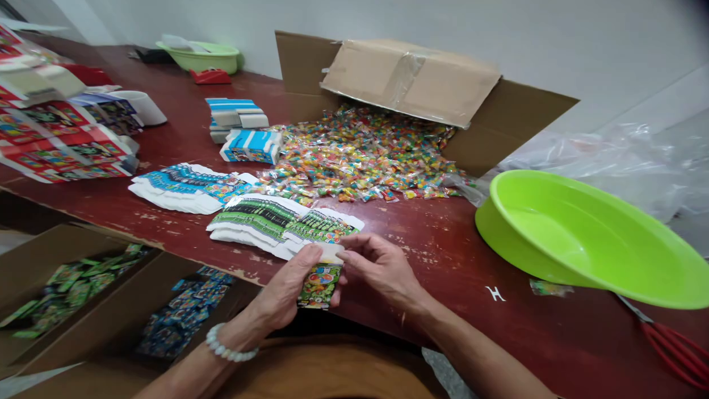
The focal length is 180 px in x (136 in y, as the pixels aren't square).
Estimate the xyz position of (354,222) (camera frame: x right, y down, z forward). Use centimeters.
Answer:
(0.1, 6.8, 40.3)

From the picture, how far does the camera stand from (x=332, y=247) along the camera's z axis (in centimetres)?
25.5

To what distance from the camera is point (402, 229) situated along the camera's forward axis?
16.27 inches

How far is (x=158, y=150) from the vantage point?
495 mm

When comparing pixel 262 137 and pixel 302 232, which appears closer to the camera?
pixel 302 232

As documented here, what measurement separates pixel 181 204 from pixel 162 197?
4.3 centimetres

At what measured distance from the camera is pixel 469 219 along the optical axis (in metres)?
0.47

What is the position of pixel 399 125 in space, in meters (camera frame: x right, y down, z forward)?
(0.148, -0.322, 0.582)

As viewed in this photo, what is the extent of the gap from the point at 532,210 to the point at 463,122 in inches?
14.39

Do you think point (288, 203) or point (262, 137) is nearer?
point (288, 203)

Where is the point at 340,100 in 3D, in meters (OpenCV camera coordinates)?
(-0.048, -0.439, 0.596)

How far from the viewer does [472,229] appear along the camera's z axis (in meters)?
0.45

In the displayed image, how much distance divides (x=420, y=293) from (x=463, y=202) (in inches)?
16.12

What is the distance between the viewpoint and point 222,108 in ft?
1.52

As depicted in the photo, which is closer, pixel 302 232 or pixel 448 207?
pixel 302 232

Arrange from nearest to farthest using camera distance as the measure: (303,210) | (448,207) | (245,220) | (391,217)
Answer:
(245,220) → (303,210) → (391,217) → (448,207)

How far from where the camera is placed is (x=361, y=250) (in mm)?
279

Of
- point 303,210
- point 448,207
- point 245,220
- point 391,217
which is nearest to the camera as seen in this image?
point 245,220

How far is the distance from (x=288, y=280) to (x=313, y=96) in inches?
25.85

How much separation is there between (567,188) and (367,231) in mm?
540

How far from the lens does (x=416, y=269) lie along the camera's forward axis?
0.35m

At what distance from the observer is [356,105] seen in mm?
587

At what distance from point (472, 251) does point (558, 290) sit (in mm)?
172
